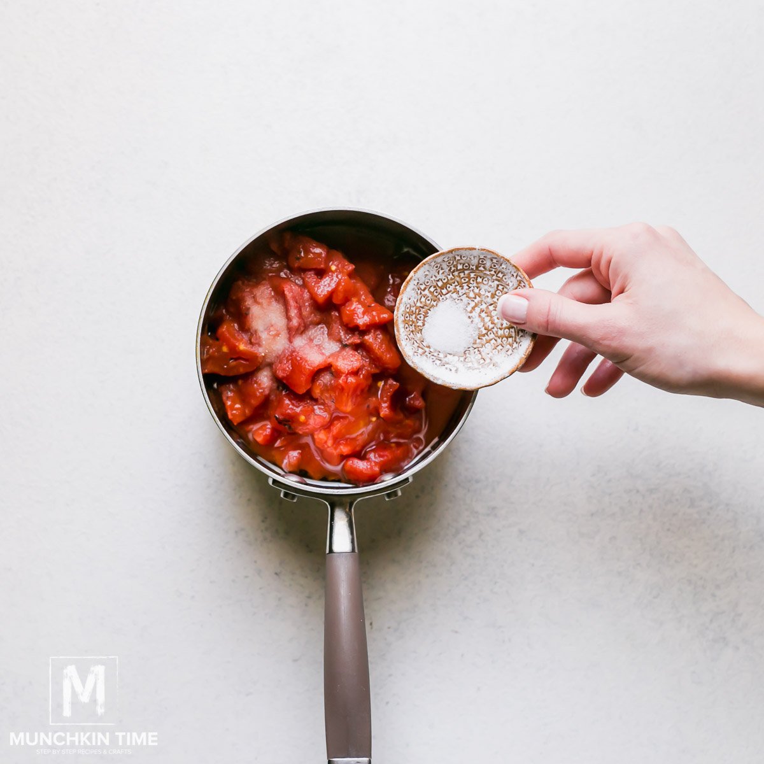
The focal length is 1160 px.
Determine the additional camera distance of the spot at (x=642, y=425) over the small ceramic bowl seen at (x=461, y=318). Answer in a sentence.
The difference in camera distance, the spot at (x=642, y=425) minus the small ceramic bowl seen at (x=461, y=318), is 11.2 cm.
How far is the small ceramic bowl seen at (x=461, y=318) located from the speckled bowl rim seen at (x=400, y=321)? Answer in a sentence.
The vector from the small ceramic bowl seen at (x=461, y=318) to the speckled bowl rim seen at (x=400, y=321) has a length of 3.6 cm.
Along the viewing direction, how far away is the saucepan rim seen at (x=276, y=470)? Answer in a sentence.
The camera sees the saucepan rim seen at (x=276, y=470) at a depth of 69.7 cm.
